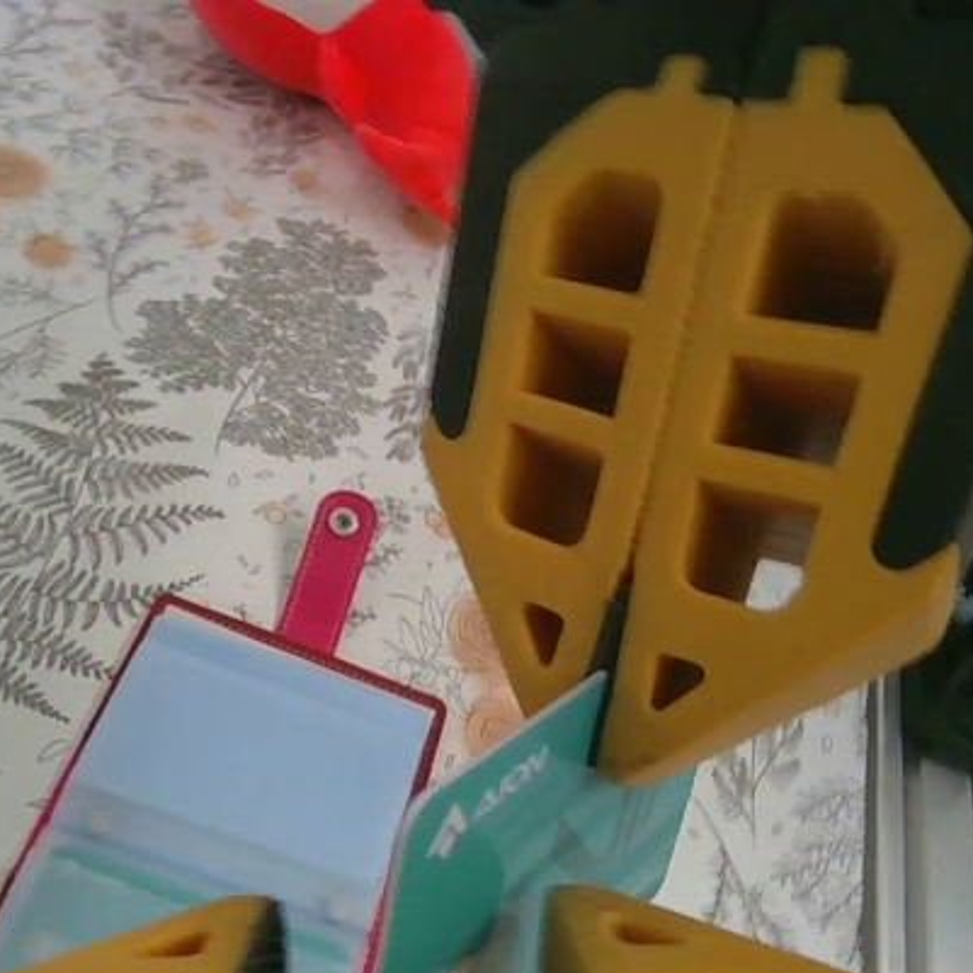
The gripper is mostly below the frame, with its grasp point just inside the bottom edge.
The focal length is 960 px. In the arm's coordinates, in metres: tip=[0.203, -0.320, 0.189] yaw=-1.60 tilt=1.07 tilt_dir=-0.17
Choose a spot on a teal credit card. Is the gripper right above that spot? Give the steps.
Teal credit card: at (481, 935)
Where the gripper would land: (412, 938)
Offset right in the picture ≈ 0.005 m
Offset up in the picture ≈ -0.001 m
Picture right, in the arm's axes = (cos(yaw), sin(yaw)) = (cos(-1.60), sin(-1.60)) = (-0.029, -1.000)
Picture up, in the arm's axes = (-sin(yaw), cos(yaw)) = (1.000, -0.029)
Move = offset right × picture right + offset up × picture up = 0.005 × (-0.029, -1.000) + (-0.001) × (1.000, -0.029) = (-0.001, -0.005) m
New position = tip + move = (0.203, -0.320) + (-0.001, -0.005) = (0.202, -0.325) m
Length of the move = √((-0.001)² + (-0.005)²) = 0.005 m
Lined up (within 0.02 m)? 0.005 < 0.02, so yes
